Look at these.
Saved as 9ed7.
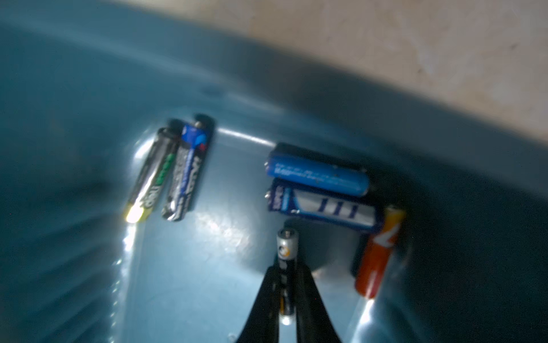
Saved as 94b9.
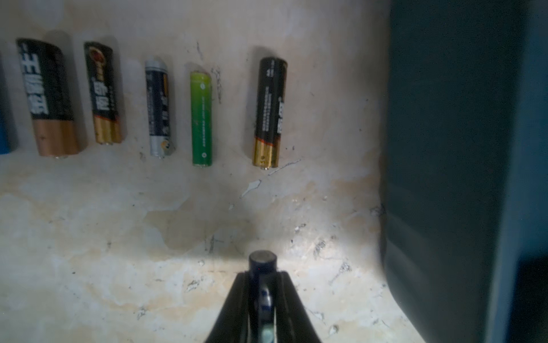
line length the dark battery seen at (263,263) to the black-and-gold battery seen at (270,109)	6.6 centimetres.
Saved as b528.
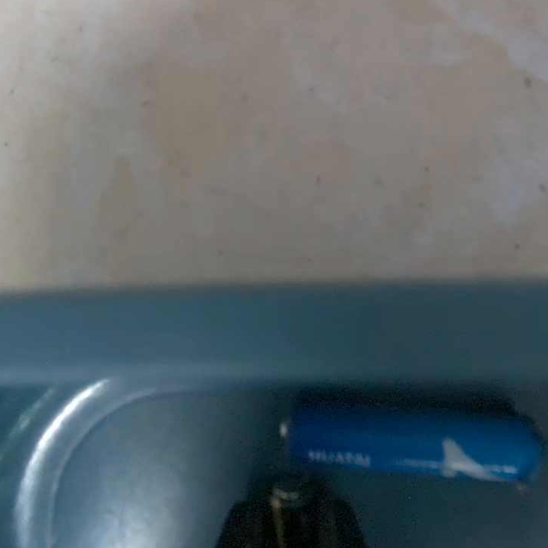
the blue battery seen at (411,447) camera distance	8.4 centimetres.
